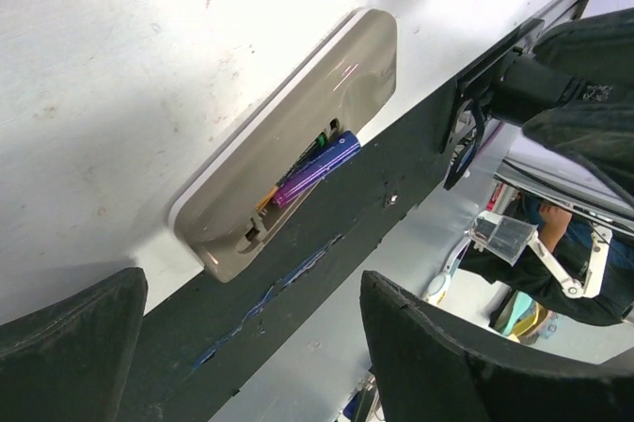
Suppose you drive the end effector forward by 0.03m. Would you still come up short of the black base plate at (x=264, y=282)? Yes or no?
Answer: Yes.
Suppose you drive the end effector forward by 0.09m. Would you still come up short of the purple-blue battery at (x=319, y=166)? Yes or no?
Answer: No.
Suppose you drive the end effector forward by 0.02m. Would you still come up short of the beige tray at (x=283, y=122)? Yes or no?
Answer: Yes.
Is the beige tray at (x=283, y=122) right of the gripper or left of it?
Answer: Right.
